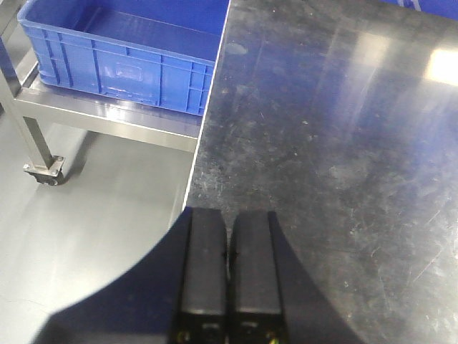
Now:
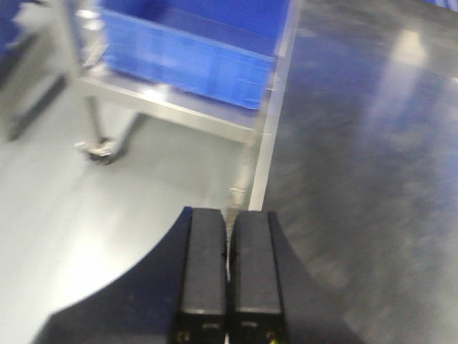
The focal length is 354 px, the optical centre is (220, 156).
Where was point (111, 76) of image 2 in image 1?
[50, 93]
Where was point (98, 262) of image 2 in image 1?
[57, 293]
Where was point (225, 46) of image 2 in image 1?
[169, 54]
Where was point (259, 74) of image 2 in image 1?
[209, 81]
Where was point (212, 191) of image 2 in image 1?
[177, 201]
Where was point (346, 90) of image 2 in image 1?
[287, 116]
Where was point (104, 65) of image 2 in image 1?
[40, 82]
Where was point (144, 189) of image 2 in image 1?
[104, 207]
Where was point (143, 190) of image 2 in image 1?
[102, 208]
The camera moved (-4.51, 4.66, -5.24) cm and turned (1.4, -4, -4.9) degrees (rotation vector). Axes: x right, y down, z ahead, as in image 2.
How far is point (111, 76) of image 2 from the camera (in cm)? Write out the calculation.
Match in image 1: (50, 93)
Lens distortion: small
Corrected for the turn = (50, 93) rotated by (-1.4, 4, 4.9) degrees = (85, 91)
Disparity in x = 85 - 111 = -26 px
Pixels from centre = 85 - 220 = -135 px
Depth = (focal length * move right - pixels from centre * move ahead) / disparity = (354 * (-4.51) - (-135) * (-5.24)) / (-26) = (-1596.54 - 707.4) / (-26) = -2303.94 / (-26) = 88.6 cm
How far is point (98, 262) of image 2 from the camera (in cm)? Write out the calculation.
Match in image 1: (57, 293)
Lens distortion: small
Corrected for the turn = (57, 293) rotated by (-1.4, 4, 4.9) degrees = (74, 286)
Disparity in x = 74 - 98 = -24 px
Pixels from centre = 74 - 220 = -146 px
Depth = (focal length * move right - pixels from centre * move ahead) / disparity = (354 * (-4.51) - (-146) * (-5.24)) / (-24) = (-1596.54 - 765.04) / (-24) = -2361.58 / (-24) = 98.4 cm
